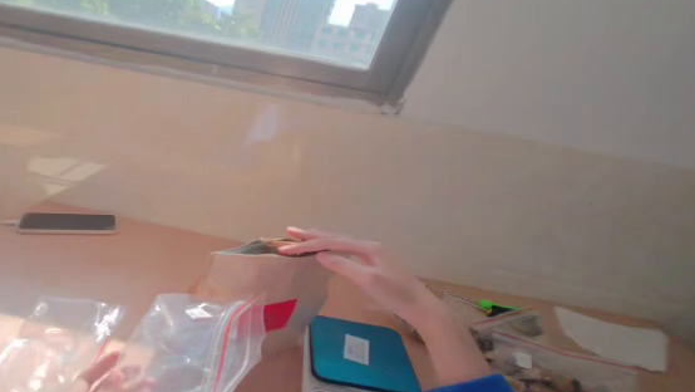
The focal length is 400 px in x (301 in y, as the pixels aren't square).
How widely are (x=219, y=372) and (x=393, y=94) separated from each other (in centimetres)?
57.2

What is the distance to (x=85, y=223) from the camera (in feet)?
2.119

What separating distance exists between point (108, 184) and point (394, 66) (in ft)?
2.174

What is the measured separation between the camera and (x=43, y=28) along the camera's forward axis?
55.0 cm

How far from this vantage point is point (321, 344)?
0.515m

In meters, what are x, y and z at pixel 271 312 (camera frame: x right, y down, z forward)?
(-0.082, 0.165, 0.417)

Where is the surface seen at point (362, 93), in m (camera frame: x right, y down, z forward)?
(0.017, -0.216, 0.662)

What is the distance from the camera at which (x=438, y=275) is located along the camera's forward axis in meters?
0.842

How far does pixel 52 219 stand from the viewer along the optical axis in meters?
0.620

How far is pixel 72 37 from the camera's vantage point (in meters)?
0.562

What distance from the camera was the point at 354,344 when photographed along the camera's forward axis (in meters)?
0.535

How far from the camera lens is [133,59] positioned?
584 mm

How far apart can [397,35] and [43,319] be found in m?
0.711

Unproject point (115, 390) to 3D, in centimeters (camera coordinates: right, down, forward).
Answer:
(-16.2, 18.3, 25.0)

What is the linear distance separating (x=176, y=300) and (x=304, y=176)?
23.13 inches

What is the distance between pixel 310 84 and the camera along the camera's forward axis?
640 millimetres
